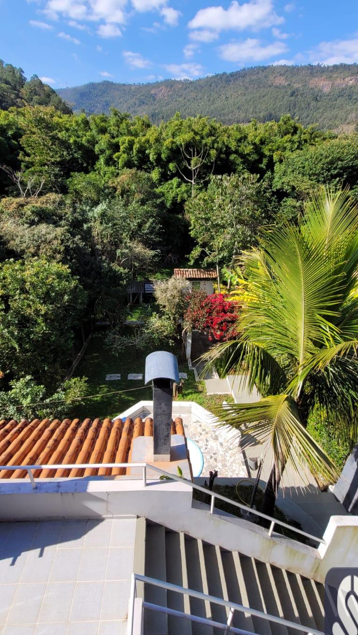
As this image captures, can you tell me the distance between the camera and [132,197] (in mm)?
24586

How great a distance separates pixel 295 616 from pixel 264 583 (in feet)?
2.01

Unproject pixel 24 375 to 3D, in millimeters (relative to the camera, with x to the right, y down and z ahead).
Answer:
(-4644, 1700, 9308)

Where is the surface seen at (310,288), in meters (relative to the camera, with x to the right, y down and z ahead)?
(1.46, -0.33, 3.43)

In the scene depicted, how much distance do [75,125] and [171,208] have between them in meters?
14.5

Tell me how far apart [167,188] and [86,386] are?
2318cm

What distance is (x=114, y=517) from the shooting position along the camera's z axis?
4.28 m

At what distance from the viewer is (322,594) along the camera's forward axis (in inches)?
201

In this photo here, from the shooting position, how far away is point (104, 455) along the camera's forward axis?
5.18 metres

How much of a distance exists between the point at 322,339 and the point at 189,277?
17.0 meters

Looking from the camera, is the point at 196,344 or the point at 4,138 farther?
the point at 4,138

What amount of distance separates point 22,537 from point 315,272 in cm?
481

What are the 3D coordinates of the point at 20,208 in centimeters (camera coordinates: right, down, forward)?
(-889, -614, 1690)

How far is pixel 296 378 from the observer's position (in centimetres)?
387

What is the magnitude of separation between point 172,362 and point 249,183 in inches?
675

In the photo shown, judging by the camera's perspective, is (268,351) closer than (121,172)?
Yes

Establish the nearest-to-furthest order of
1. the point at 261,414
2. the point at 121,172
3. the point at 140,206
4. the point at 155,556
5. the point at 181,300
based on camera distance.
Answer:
the point at 261,414, the point at 155,556, the point at 181,300, the point at 140,206, the point at 121,172

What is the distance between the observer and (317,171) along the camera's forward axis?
25117 mm

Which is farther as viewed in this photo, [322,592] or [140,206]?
[140,206]

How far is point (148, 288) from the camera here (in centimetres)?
2020

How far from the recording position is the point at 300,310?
3.61 metres

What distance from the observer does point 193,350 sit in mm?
13845

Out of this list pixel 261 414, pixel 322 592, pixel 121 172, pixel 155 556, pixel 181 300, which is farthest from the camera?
pixel 121 172
